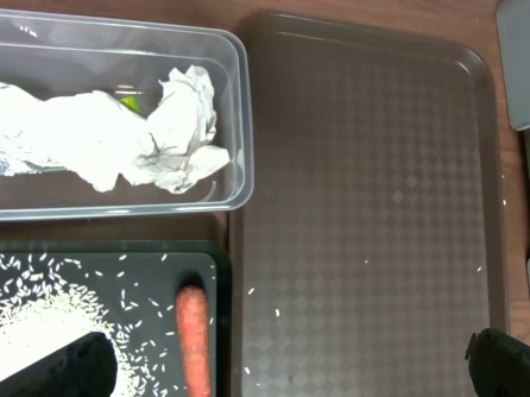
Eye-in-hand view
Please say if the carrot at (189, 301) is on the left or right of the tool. left
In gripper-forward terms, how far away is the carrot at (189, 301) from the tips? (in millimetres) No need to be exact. 186 mm
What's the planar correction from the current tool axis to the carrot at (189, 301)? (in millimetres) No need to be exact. 82 mm left, 134 mm down
